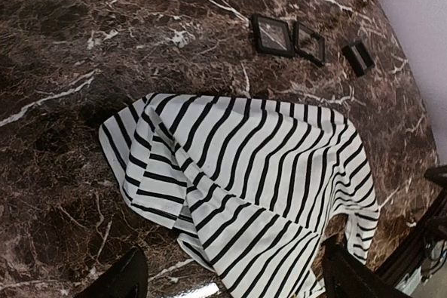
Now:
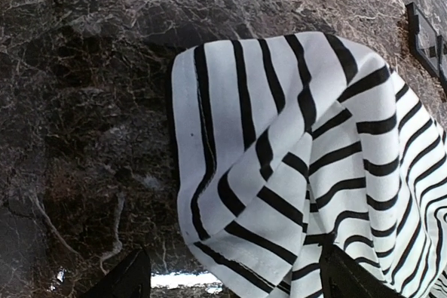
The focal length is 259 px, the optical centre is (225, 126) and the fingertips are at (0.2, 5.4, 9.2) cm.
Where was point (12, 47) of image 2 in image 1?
[29, 146]
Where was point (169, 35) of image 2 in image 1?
[94, 117]
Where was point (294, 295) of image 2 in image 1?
[195, 221]
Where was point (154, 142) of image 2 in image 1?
[103, 165]
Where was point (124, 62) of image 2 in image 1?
[79, 136]
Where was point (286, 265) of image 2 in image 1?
[178, 204]
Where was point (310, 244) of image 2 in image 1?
[190, 191]
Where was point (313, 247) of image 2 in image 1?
[193, 192]
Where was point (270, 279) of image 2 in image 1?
[171, 212]
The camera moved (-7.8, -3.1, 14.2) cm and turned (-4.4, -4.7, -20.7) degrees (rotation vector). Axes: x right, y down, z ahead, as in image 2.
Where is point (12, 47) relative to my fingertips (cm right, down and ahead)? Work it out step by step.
Same point in image 1: (29, 146)
Lens distortion: too large to triangulate
Estimated depth ~ 9.2 cm
Right of the camera ~ -10.4 cm
Down from the camera ~ -3.8 cm
From the fingertips = (right, down, depth) - fingertips = (-10.4, -3.8, 9.2) - (0.2, 5.4, 9.2) = (-10.6, -9.2, 0.0) cm
Would the fingertips close on that exact spot? no
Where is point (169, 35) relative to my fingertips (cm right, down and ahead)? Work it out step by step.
Same point in image 1: (94, 117)
Lens distortion: too large to triangulate
Estimated depth ~ 12.4 cm
Right of the camera ~ -2.8 cm
Down from the camera ~ -4.6 cm
From the fingertips = (right, down, depth) - fingertips = (-2.8, -4.6, 12.4) - (0.2, 5.4, 9.2) = (-3.0, -10.0, 3.2) cm
Would the fingertips close on that exact spot? no
